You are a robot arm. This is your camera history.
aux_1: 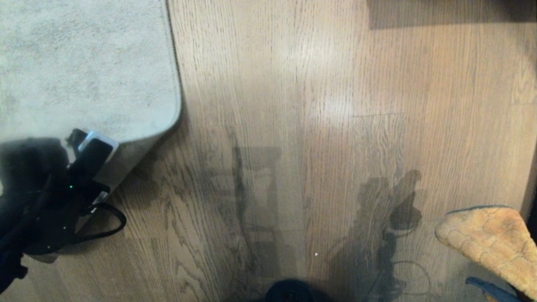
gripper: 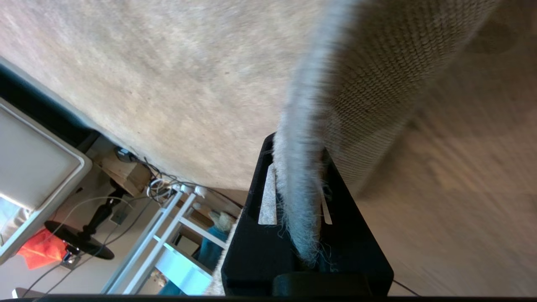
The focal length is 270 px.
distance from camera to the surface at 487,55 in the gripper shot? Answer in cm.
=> 18.5 centimetres.
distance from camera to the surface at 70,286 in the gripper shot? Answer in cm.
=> 136.0 centimetres.
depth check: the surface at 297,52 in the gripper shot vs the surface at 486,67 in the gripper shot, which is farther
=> The surface at 297,52 in the gripper shot.
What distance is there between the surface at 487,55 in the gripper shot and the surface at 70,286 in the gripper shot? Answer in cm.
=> 181.8 centimetres.
